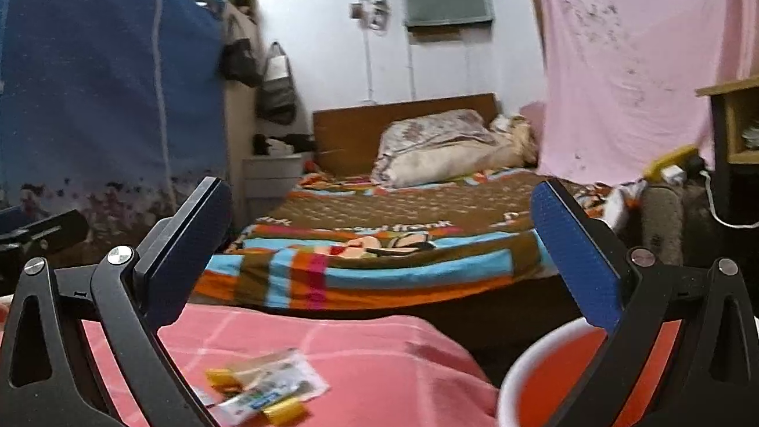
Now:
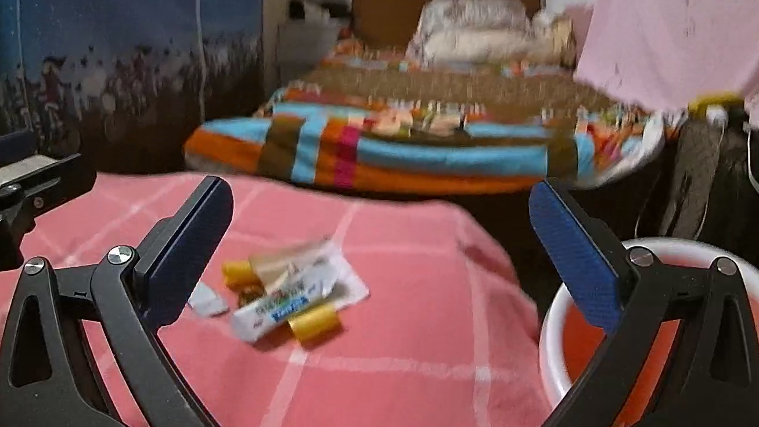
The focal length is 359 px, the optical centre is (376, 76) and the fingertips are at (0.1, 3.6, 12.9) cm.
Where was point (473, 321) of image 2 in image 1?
[422, 402]
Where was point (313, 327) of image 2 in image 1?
[285, 414]
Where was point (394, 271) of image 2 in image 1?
[351, 370]
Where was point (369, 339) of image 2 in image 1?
[331, 420]
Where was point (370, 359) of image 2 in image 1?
out of view
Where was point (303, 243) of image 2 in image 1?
[273, 353]
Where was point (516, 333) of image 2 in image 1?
[466, 408]
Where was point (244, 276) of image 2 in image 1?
[225, 380]
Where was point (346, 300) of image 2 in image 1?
[311, 393]
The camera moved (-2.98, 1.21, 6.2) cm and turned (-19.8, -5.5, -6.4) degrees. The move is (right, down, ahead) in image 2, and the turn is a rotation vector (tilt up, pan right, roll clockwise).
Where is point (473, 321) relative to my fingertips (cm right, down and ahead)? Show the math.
Same point in image 1: (422, 402)
Lens distortion: too large to triangulate
Depth ≈ 17.4 cm
Right of the camera ≈ 5.9 cm
Down from the camera ≈ 14.9 cm
From the fingertips = (right, down, depth) − fingertips = (5.9, 14.9, 17.4) − (0.1, 3.6, 12.9) = (5.8, 11.3, 4.5) cm
Is that point where the fingertips would close? no
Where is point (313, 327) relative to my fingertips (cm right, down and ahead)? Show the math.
Same point in image 1: (285, 414)
Lens distortion: too large to triangulate
Depth ≈ 16.5 cm
Right of the camera ≈ -3.6 cm
Down from the camera ≈ 14.3 cm
From the fingertips = (right, down, depth) − fingertips = (-3.6, 14.3, 16.5) − (0.1, 3.6, 12.9) = (-3.7, 10.7, 3.6) cm
Is that point where the fingertips would close? no
